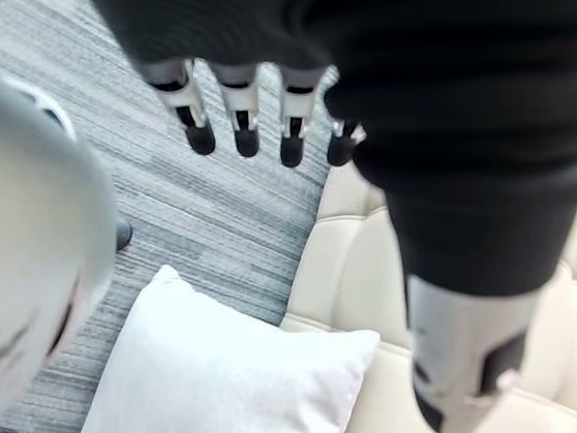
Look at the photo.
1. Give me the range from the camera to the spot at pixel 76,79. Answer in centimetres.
I'd estimate 48.8 centimetres.
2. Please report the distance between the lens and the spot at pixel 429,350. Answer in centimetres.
That's 6.6 centimetres.
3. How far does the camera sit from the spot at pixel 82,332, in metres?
Roughly 0.460 metres.
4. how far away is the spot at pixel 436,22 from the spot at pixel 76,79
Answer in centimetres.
That's roughly 59.8 centimetres.
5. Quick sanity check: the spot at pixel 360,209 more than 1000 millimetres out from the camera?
No.
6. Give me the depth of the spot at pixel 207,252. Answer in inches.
The camera is 21.8 inches from the spot at pixel 207,252.
